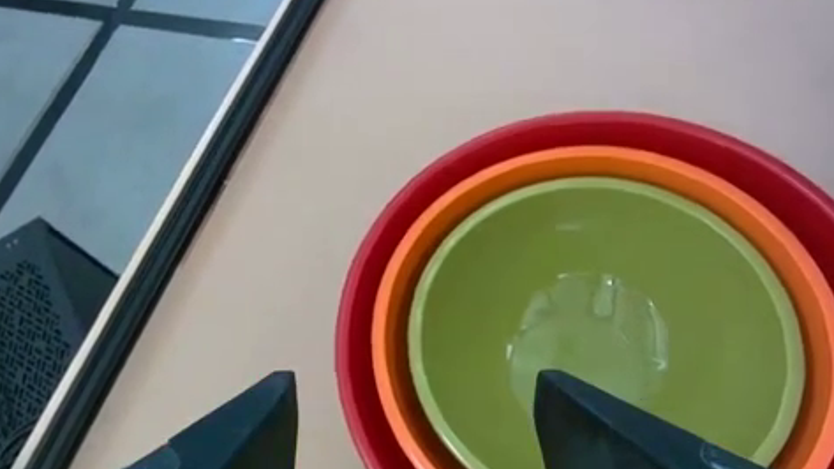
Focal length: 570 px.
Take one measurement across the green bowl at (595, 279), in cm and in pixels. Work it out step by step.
Physical span ≈ 19.2 cm
Opposite edges: (416, 386), (783, 290)
Span in the image = √((783 − 416)² + (386 − 290)²) = 379 px
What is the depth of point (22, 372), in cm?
79.7
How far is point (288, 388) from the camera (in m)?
0.10
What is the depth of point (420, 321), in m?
0.31
